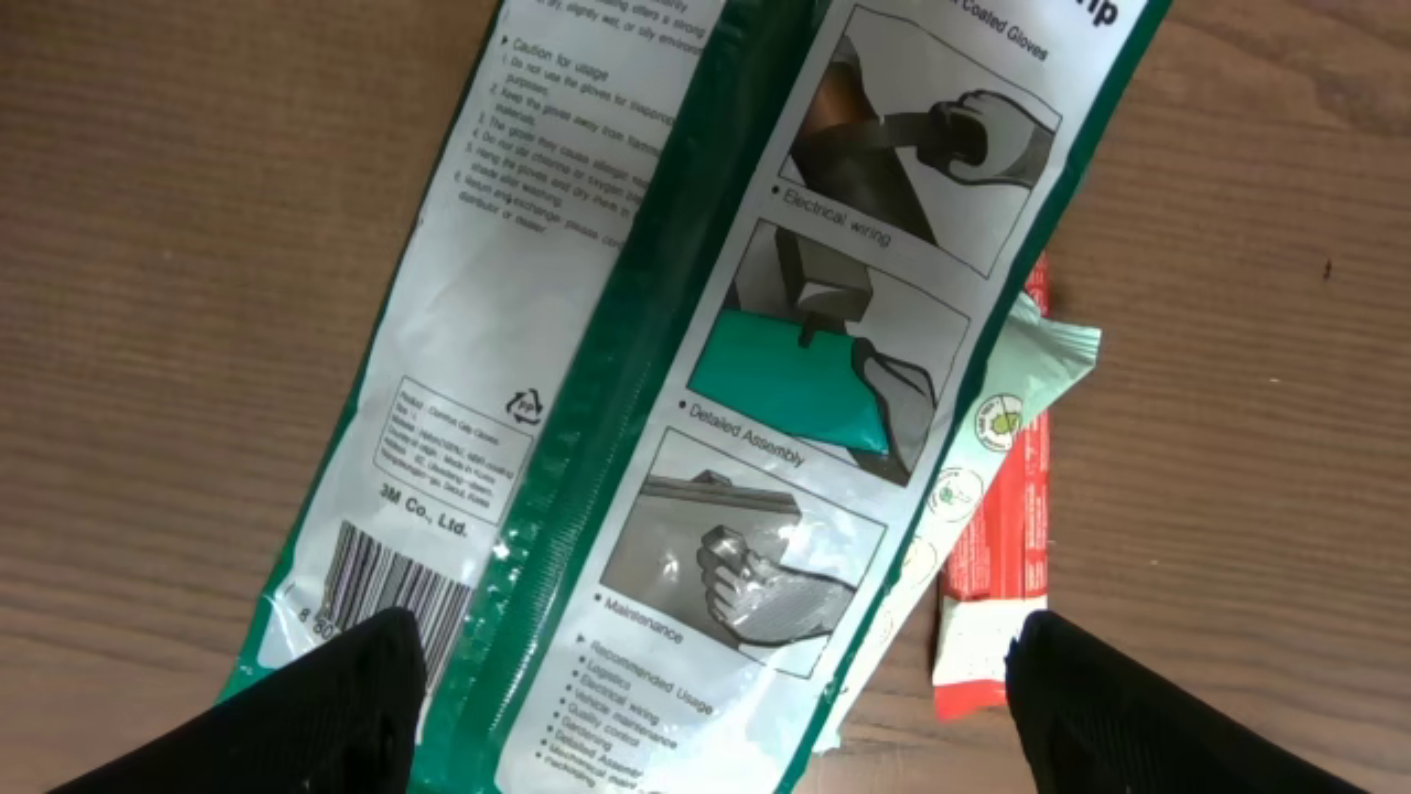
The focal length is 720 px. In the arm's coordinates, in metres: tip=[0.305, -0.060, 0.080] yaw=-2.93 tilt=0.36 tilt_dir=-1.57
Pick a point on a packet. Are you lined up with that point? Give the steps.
Packet: pixel (561, 486)
Going straight down, the gripper lands at: (684, 529)
Gap right in the image ≈ -0.027 m
Gap up in the image ≈ 0.009 m
Image right, in the arm's axes = (cos(yaw), sin(yaw)) = (cos(-2.93), sin(-2.93)) = (-0.978, -0.210)
Image up, in the arm's axes = (-sin(yaw), cos(yaw)) = (0.210, -0.978)
Move = gap right * image right + gap up * image up = -0.027 * (-0.978, -0.210) + 0.009 * (0.210, -0.978) = (0.028, -0.003) m
New position = tip + move = (0.305, -0.060) + (0.028, -0.003) = (0.333, -0.063) m
Length of the move = sqrt(0.028^2 + (-0.003)^2) = 0.028 m
Lined up (within 0.02 m)? 0.028 >= 0.02, so no
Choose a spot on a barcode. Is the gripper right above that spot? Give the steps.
Barcode: pixel (380, 581)
Going straight down, the gripper lands at: (684, 529)
Gap right in the image ≈ -0.070 m
Gap up in the image ≈ -0.016 m
Image right, in the arm's axes = (cos(yaw), sin(yaw)) = (cos(-2.93), sin(-2.93)) = (-0.978, -0.210)
Image up, in the arm's axes = (-sin(yaw), cos(yaw)) = (0.210, -0.978)
Move = gap right * image right + gap up * image up = -0.070 * (-0.978, -0.210) + (-0.016) * (0.210, -0.978) = (0.065, 0.030) m
New position = tip + move = (0.305, -0.060) + (0.065, 0.030) = (0.370, -0.030) m
Length of the move = sqrt(0.065^2 + 0.030^2) = 0.072 m
Lined up (within 0.02 m)? 0.072 >= 0.02, so no
